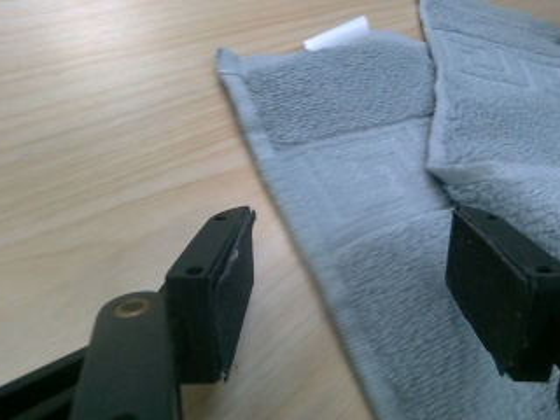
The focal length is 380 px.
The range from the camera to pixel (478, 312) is 8.1 cm.
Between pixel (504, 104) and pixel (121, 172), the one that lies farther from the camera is pixel (504, 104).
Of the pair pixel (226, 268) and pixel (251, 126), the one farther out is pixel (251, 126).
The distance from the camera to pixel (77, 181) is 12.1 cm.
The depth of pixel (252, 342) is 10.8 cm.
